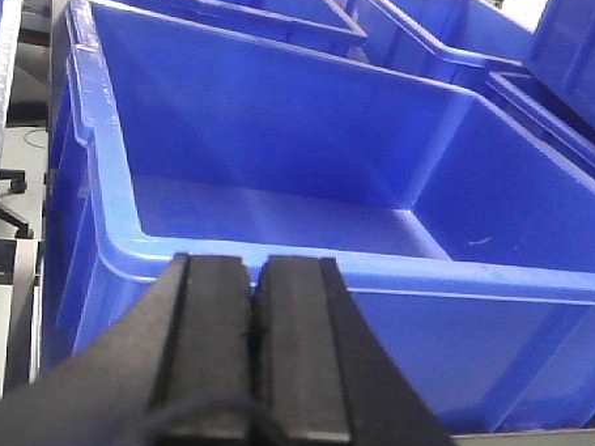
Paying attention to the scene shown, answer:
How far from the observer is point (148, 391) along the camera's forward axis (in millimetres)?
77

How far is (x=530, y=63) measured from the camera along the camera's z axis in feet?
2.99

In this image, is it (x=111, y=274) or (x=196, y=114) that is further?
(x=196, y=114)

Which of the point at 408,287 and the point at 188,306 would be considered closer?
the point at 188,306

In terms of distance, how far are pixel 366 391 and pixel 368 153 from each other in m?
0.67

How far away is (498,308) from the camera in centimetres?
43.5

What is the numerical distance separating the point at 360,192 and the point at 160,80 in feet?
0.93

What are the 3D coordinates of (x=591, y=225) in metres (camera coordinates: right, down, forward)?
(0.263, 0.001, 0.611)

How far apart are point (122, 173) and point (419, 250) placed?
0.46 m

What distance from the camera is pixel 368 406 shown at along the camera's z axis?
0.08 m

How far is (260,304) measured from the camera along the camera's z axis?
0.341 ft

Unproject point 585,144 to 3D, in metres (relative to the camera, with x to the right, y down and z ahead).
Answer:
(0.328, -0.092, 0.769)

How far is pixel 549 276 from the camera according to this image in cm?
44.0

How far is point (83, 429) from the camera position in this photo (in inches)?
2.61

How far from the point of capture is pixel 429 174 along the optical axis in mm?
787

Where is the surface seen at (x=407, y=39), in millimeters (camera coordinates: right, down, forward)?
(160, -267, 938)

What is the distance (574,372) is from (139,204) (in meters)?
0.39

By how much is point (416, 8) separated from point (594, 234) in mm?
753

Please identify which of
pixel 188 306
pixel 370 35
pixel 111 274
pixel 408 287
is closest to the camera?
pixel 188 306

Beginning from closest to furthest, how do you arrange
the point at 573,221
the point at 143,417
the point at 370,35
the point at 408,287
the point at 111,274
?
the point at 143,417
the point at 111,274
the point at 408,287
the point at 573,221
the point at 370,35

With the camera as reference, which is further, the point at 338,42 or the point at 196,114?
the point at 338,42

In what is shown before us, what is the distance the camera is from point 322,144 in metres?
0.71

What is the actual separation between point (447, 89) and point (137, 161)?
35.3cm
